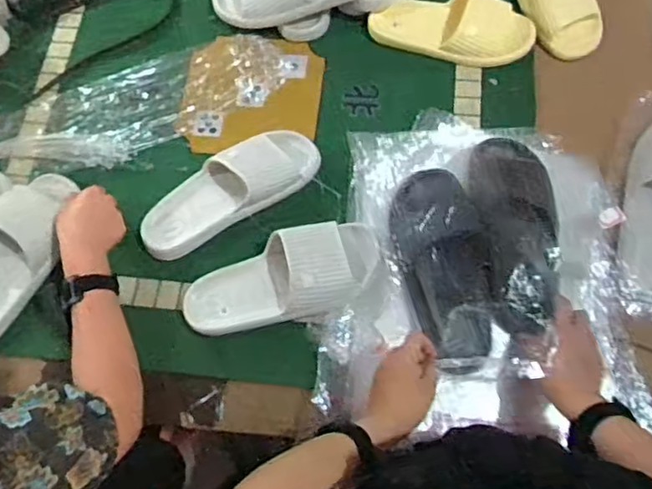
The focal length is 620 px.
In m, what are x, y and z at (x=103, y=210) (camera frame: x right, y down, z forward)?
(-0.288, -0.044, 0.801)

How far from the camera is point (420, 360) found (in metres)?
0.675

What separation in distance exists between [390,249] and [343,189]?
13.1 cm

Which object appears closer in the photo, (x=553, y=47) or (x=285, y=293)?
(x=285, y=293)

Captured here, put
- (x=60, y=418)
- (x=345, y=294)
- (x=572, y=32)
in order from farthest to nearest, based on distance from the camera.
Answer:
(x=572, y=32), (x=345, y=294), (x=60, y=418)

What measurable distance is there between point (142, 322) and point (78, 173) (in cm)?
25.2

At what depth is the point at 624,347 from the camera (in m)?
0.768

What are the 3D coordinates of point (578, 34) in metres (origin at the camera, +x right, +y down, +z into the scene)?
(0.362, -0.301, 0.886)

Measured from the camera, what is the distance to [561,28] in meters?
0.892

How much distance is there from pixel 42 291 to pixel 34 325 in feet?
0.144

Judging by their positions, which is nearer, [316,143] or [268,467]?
[268,467]

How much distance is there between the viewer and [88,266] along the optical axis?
75.9 cm

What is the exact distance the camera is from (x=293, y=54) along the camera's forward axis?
93.4cm

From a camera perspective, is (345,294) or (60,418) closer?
(60,418)

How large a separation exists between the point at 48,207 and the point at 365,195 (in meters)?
0.425

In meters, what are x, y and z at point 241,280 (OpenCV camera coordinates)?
(-0.110, 0.047, 0.809)

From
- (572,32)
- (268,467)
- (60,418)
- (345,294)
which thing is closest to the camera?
(268,467)

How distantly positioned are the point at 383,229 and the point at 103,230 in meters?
0.357

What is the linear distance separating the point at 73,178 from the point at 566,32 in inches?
28.98

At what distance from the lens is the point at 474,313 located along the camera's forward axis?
0.723 meters

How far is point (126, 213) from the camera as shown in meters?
0.856

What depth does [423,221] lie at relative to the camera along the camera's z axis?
2.491 feet

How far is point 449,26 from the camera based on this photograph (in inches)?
34.97
